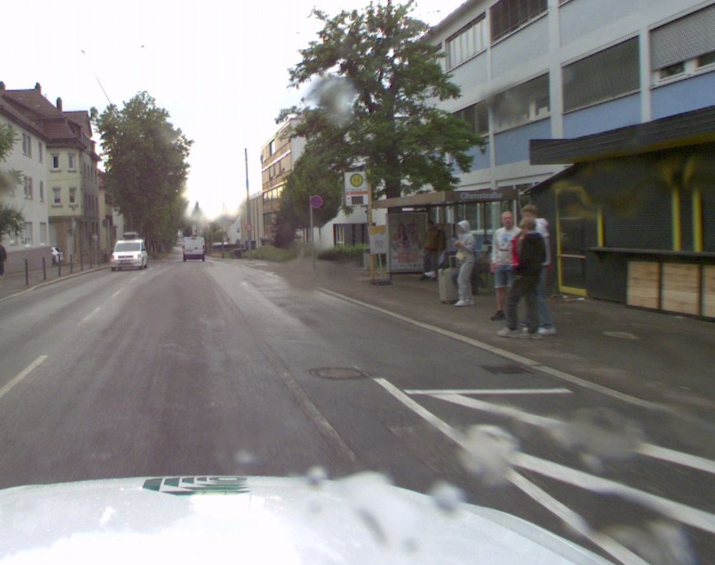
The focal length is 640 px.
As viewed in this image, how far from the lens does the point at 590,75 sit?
20.6 metres

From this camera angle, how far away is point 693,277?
11534 mm

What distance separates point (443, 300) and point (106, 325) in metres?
7.22

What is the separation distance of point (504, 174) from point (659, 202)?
44.2 ft

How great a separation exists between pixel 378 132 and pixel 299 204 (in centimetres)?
2205

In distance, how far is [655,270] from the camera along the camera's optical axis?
1228 cm

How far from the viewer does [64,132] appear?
53817 mm

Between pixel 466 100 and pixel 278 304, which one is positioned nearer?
pixel 278 304

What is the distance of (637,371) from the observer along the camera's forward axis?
7.98 metres

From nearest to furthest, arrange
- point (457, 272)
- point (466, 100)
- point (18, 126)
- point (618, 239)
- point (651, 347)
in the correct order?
point (651, 347) → point (618, 239) → point (457, 272) → point (466, 100) → point (18, 126)

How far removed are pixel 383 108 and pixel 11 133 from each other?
20396 mm

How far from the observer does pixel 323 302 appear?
1566 centimetres

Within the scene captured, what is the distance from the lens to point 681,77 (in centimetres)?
1755

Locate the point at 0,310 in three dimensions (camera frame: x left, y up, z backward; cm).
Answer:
(831, -73, -1335)

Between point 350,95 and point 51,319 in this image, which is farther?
point 350,95

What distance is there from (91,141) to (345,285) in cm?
5834

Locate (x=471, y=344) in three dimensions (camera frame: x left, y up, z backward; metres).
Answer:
(-1.41, -0.84, -9.77)

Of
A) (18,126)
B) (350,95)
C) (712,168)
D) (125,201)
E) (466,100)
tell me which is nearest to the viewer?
(712,168)

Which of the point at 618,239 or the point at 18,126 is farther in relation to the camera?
the point at 18,126

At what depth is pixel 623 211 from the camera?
13.1 meters

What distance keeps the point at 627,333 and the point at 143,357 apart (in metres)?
6.83

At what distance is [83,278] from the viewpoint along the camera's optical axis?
2597 cm

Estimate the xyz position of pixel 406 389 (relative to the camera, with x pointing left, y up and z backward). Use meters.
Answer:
(-0.39, -1.05, -6.86)
